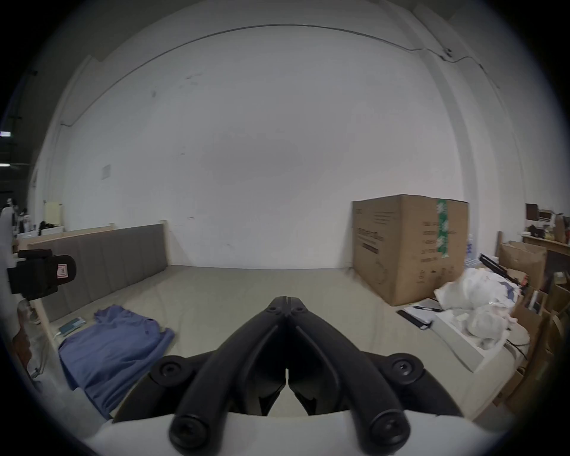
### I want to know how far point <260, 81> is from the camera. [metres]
around 1.091 m

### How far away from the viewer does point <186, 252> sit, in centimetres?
around 123.7 cm

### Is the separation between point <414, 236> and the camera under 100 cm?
yep

